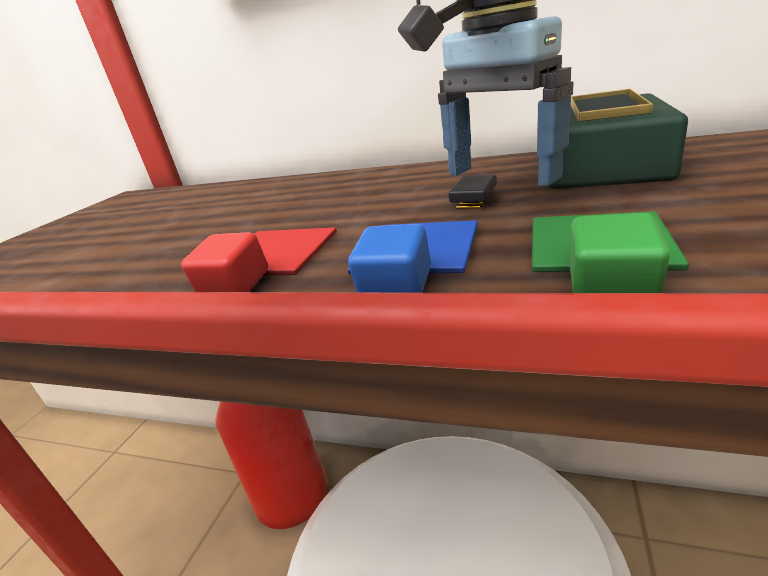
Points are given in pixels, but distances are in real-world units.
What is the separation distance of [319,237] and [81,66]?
0.71 metres

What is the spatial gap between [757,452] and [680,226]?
18.1cm

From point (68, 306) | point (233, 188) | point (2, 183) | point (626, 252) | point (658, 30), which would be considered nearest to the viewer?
point (626, 252)

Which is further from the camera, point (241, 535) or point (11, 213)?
point (11, 213)

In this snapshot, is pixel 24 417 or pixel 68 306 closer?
pixel 68 306

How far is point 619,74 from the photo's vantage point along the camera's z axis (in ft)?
1.93

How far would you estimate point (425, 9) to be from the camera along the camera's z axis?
329mm

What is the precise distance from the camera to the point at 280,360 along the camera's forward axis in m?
0.32

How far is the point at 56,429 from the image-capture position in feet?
4.61

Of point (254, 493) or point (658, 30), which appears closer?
point (658, 30)

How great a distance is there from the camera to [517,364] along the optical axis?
22.6 centimetres

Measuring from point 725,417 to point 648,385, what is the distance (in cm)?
4.4

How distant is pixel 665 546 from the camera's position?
0.81m

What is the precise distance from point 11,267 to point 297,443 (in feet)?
1.90

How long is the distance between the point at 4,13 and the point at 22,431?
1246mm

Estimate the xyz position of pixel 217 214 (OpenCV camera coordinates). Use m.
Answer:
(-0.235, -0.104, 0.619)

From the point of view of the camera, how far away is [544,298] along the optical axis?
0.22 metres

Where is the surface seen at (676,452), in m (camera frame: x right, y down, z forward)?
(0.579, 0.326, 0.870)

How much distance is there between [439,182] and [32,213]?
1035 millimetres

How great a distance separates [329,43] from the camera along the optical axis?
2.210 ft

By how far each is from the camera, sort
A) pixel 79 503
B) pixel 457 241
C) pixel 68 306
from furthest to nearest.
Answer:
pixel 79 503 → pixel 457 241 → pixel 68 306

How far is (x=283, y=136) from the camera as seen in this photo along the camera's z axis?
2.532 feet

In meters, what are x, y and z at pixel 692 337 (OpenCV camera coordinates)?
(0.136, 0.022, 0.193)
